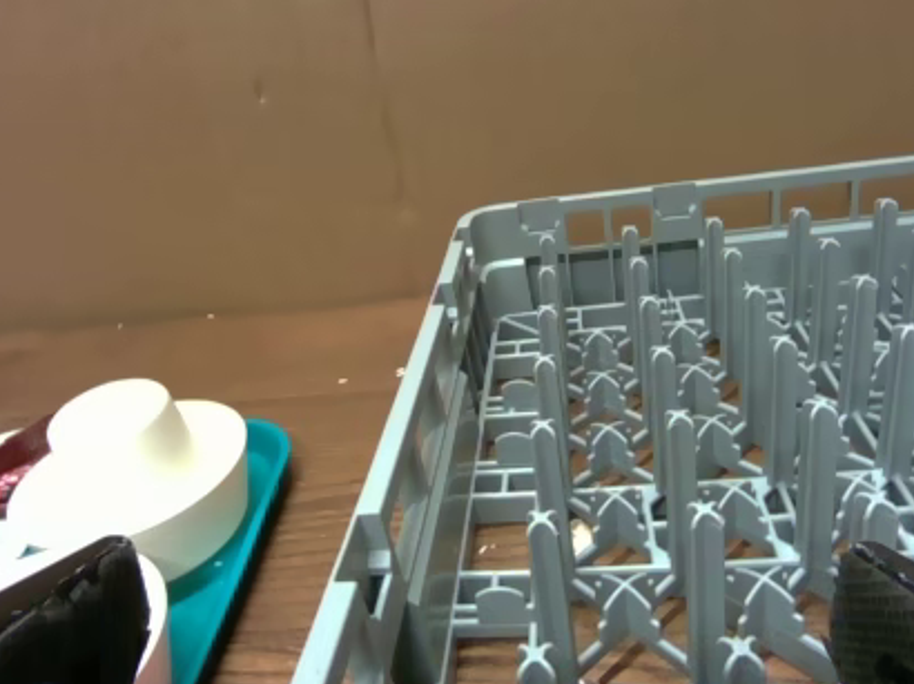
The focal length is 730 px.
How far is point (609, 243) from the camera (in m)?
0.515
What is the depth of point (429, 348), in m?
0.326
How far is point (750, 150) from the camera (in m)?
0.574
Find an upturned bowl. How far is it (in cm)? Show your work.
Position in the image: (137, 482)
Endpoints: (49, 449), (246, 504)
Size in the image = sqrt((246 - 49)^2 + (504 - 449)^2) = 205 px
Real size ≈ 9.6 cm
Distance from the camera = focal length * real size / size in the image = 730 * 9.6 / 205 = 34.2 cm
